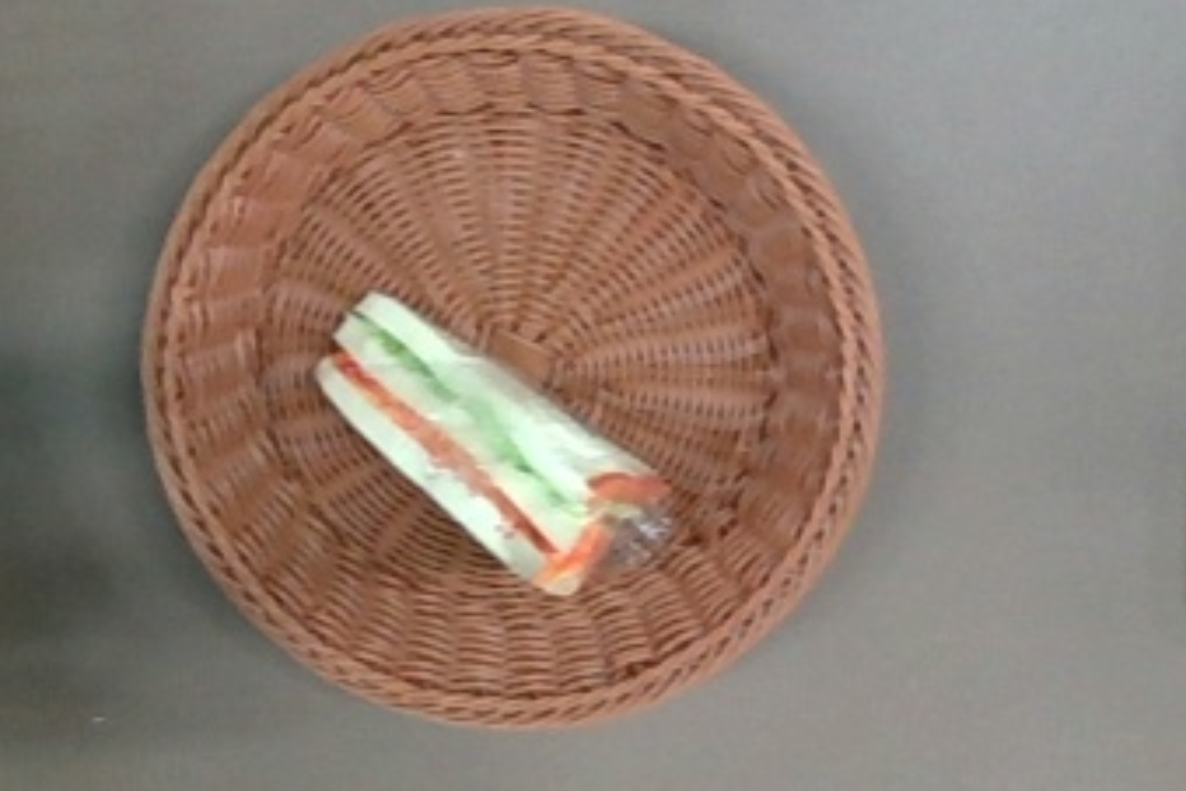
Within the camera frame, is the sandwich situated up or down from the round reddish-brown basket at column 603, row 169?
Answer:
Down
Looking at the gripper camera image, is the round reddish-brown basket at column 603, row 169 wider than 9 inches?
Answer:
Yes
